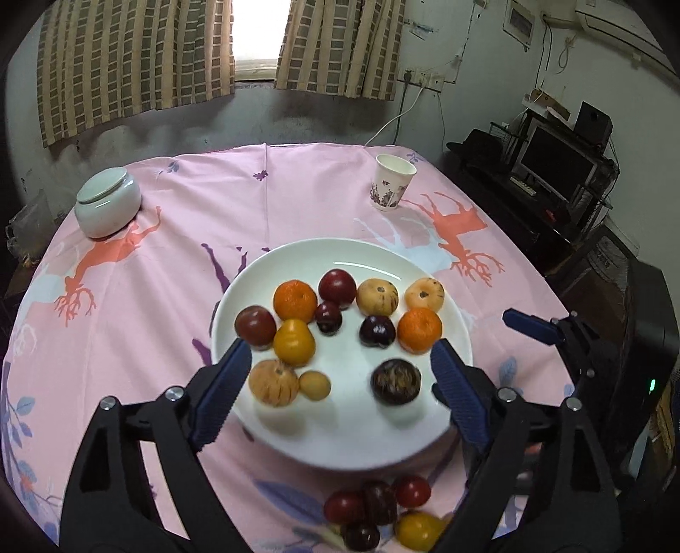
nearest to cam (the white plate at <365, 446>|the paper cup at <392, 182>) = white plate
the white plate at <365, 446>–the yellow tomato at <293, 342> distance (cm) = 11
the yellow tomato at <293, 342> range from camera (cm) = 21
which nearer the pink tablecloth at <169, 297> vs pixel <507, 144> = pink tablecloth at <169, 297>
